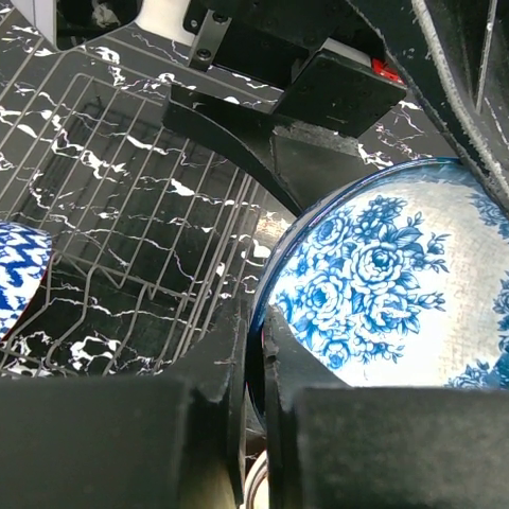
Question: remaining fingertip advance to the blue-and-white patterned bowl seen at (x=406, y=281)?
Answer: 16 millimeters ahead.

Question: Is the blue-and-white patterned bowl seen at (x=406, y=281) left or right of the gripper, and by how much?
Answer: About 58 millimeters to the right.

